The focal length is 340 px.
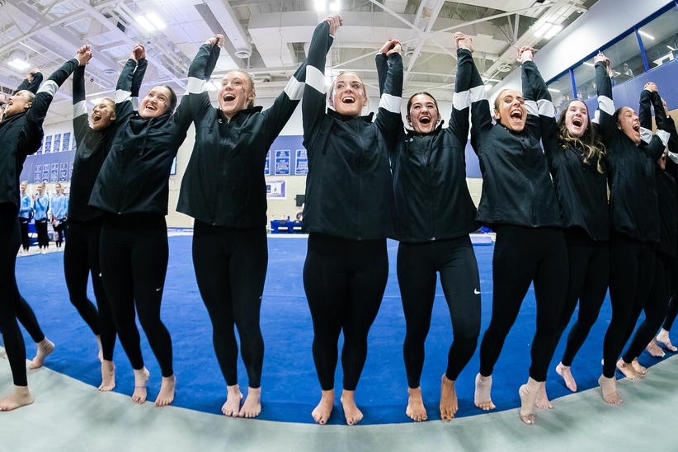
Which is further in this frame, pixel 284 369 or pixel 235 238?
pixel 284 369

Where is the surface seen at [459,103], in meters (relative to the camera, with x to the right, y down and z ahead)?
(0.72, -0.73, 1.96)

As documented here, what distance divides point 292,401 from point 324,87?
1.75 m

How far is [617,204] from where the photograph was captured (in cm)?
201

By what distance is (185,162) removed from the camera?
54.0 ft

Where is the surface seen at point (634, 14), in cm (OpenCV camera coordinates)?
(736, -527, 798)

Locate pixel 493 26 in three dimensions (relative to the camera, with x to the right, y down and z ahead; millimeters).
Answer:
(5200, -6695, 10987)

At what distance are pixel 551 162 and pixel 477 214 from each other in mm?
656

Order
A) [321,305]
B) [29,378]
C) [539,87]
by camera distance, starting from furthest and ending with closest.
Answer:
[29,378], [539,87], [321,305]

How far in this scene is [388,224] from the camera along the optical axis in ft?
5.58

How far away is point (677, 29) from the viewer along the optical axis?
23.8 ft

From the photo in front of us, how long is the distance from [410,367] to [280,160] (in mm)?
14914

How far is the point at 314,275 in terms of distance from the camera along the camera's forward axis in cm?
169

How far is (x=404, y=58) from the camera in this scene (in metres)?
12.2

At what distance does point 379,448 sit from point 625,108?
8.50 feet

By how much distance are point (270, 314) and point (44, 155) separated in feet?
70.6

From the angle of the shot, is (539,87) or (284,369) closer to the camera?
(539,87)

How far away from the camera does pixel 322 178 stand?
1.71 m

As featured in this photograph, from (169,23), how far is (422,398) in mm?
12442

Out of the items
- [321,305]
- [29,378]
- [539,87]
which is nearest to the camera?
[321,305]

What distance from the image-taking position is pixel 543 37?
1058cm

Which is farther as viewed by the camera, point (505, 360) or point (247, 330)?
point (505, 360)

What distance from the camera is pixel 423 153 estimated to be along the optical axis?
1873 millimetres
